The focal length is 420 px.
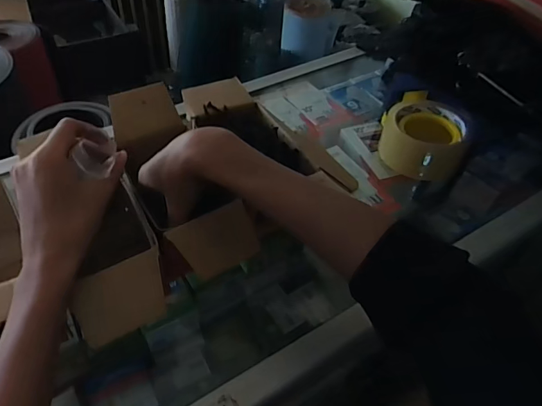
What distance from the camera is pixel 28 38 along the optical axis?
1.148 metres

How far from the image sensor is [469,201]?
0.656 meters

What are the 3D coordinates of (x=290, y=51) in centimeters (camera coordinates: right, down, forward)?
(4.8, -38.8, 105.9)

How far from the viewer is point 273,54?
111.1 cm

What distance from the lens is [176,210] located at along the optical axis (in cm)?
34.6

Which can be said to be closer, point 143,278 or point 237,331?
point 143,278

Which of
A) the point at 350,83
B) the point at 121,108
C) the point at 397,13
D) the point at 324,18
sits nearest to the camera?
the point at 121,108

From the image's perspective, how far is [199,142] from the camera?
0.310 metres

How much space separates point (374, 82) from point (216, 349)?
54.9cm

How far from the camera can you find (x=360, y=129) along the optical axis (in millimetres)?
598

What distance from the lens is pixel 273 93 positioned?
25.19 inches

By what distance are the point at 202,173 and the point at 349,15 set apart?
115.2 cm

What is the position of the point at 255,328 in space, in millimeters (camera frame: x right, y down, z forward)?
(-21, 152, 511)

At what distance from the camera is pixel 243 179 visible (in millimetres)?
301

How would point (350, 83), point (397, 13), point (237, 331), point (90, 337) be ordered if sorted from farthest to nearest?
1. point (397, 13)
2. point (350, 83)
3. point (237, 331)
4. point (90, 337)

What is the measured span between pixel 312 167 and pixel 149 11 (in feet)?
8.214

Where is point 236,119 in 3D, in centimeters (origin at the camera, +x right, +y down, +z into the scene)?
(-4.0, -9.4, 46.3)

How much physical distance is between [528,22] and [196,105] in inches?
20.57

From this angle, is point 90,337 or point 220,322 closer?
point 90,337

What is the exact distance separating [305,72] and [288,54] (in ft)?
1.369

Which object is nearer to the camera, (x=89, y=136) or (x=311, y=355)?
(x=89, y=136)

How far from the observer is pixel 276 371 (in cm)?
53.6

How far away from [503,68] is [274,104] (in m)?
0.352
